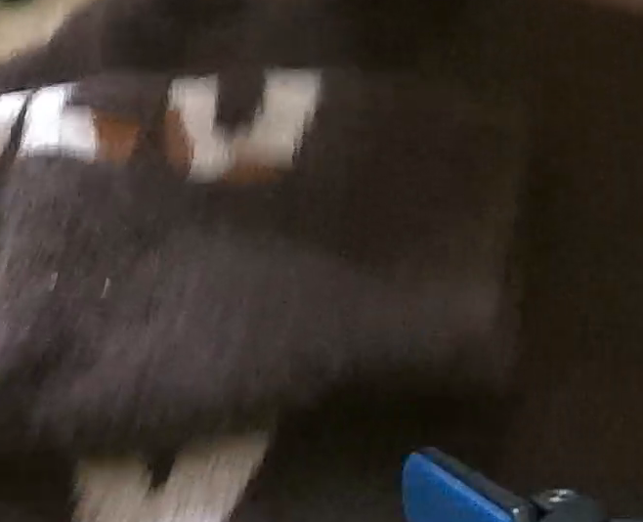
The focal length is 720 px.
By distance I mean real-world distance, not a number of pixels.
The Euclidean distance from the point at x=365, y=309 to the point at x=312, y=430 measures 3.8 cm.
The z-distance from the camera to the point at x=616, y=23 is 24.6 cm.
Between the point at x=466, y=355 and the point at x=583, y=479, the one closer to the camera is the point at x=583, y=479.
